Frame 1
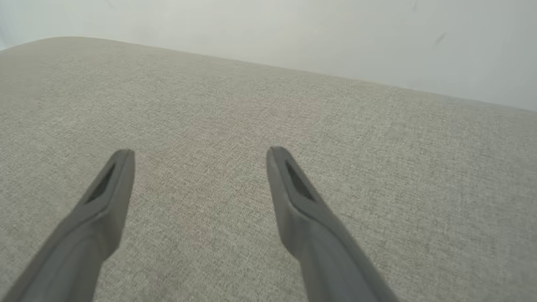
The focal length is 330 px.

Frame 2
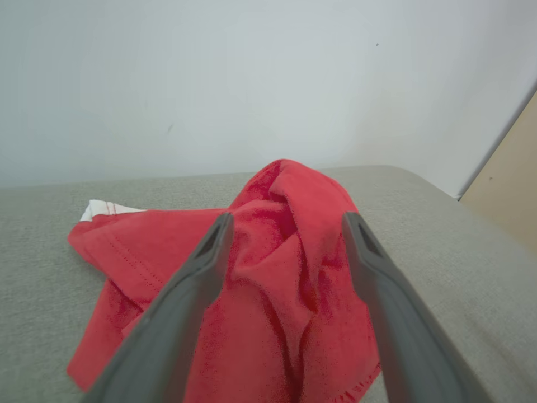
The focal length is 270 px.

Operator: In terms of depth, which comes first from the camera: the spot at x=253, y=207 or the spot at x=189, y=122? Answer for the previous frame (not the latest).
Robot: the spot at x=253, y=207
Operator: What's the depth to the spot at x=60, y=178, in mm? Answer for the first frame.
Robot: about 184 mm
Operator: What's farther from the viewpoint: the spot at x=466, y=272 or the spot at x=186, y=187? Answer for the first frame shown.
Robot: the spot at x=186, y=187
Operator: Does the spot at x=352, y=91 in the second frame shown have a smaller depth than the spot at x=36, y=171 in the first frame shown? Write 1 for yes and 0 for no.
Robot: 0
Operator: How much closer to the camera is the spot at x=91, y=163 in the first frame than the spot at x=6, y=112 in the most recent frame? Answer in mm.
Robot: 169 mm
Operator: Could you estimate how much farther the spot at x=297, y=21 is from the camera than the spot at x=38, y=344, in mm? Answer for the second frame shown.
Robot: about 307 mm
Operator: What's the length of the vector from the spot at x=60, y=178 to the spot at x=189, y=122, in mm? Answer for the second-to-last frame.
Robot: about 96 mm
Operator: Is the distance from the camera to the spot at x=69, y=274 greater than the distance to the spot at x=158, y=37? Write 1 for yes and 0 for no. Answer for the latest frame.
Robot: 0
